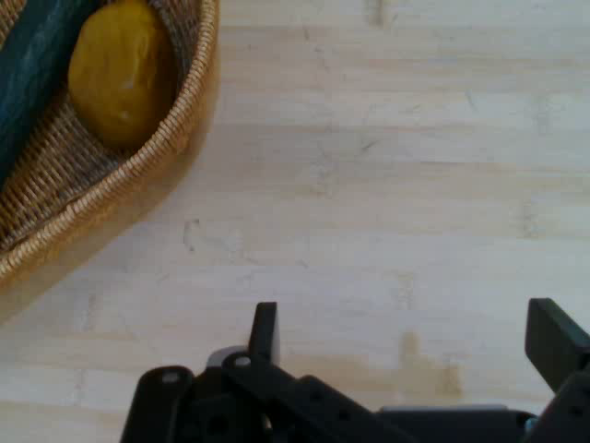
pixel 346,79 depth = 385 mm
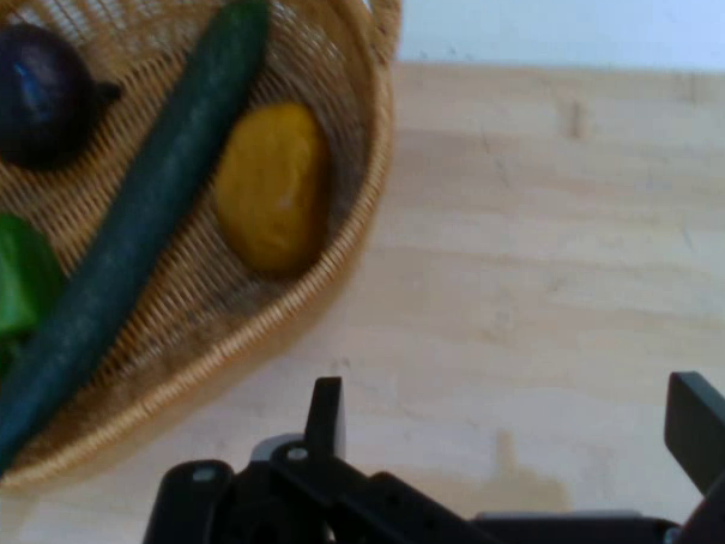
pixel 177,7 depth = 457 mm
